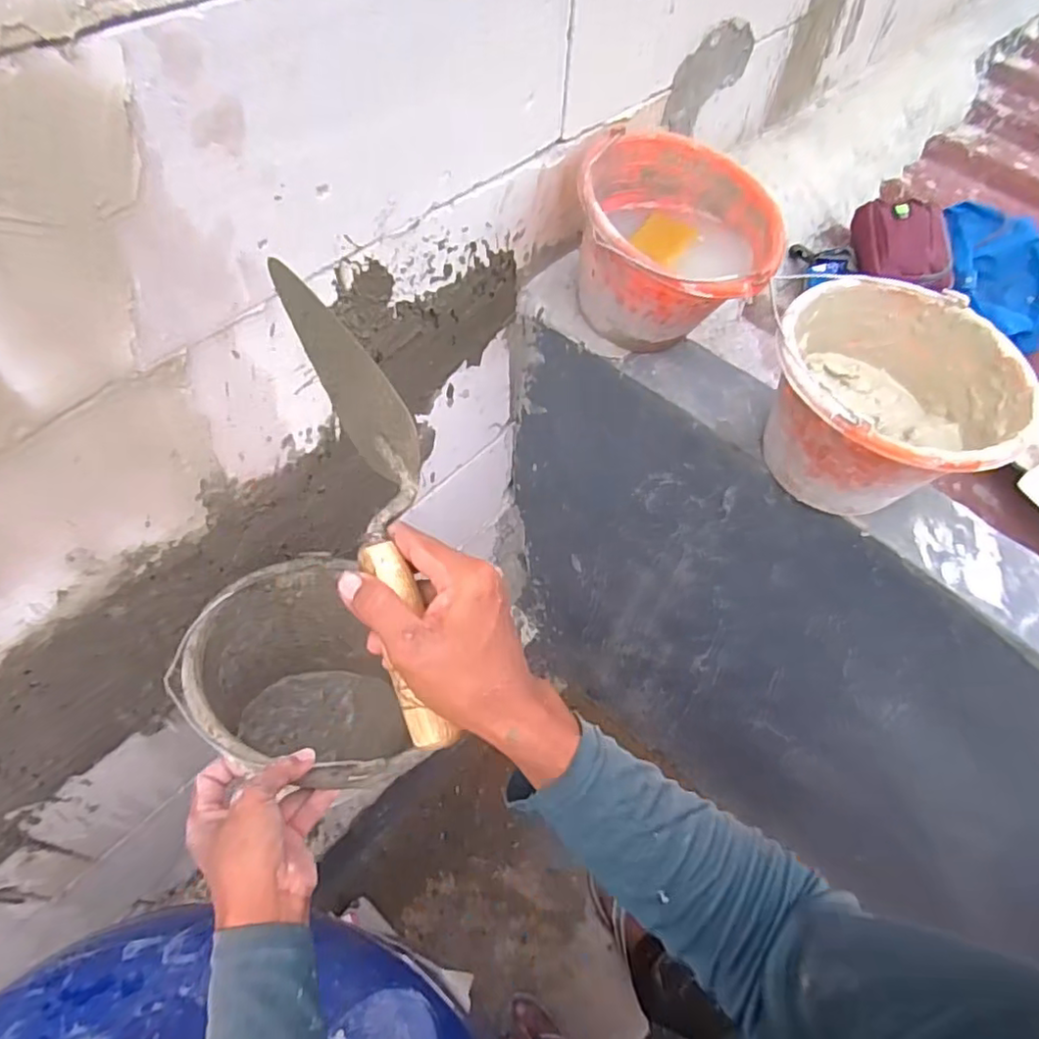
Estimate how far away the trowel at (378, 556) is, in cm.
39.3
